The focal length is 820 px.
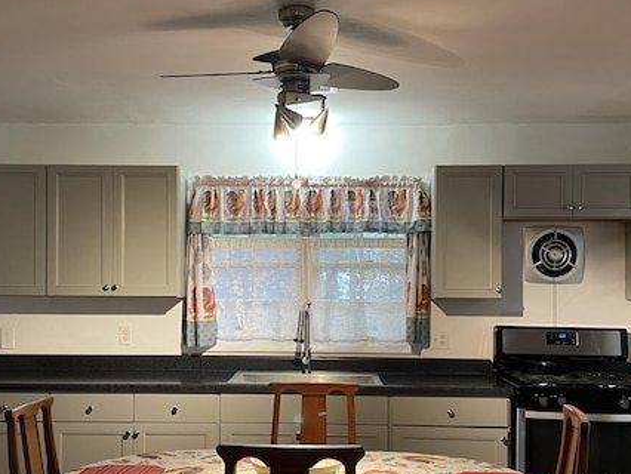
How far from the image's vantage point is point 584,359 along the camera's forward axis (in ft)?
15.8

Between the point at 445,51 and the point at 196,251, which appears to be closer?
the point at 445,51

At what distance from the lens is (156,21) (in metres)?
3.01

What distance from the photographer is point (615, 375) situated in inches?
184

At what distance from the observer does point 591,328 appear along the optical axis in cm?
486

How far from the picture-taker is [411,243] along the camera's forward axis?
4887 mm

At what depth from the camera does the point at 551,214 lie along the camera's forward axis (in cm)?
466

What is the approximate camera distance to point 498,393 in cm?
430

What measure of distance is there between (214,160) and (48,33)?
1.90 m

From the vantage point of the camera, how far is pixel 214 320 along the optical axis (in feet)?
15.8

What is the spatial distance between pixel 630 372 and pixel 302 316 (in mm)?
1936

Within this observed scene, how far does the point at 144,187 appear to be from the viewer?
15.3 feet

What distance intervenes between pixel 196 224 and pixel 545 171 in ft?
6.66

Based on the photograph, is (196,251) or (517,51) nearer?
(517,51)

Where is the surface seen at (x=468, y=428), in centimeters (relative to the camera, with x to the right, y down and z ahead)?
(81, 101, 431)

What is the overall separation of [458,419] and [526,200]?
4.23ft

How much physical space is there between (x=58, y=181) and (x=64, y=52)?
4.60 feet

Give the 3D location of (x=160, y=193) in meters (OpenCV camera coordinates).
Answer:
(-0.88, -0.25, 4.67)

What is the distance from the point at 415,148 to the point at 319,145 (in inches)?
22.7

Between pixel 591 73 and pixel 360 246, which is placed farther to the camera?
pixel 360 246

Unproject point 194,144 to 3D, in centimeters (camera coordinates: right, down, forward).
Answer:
(-73, -56, 497)
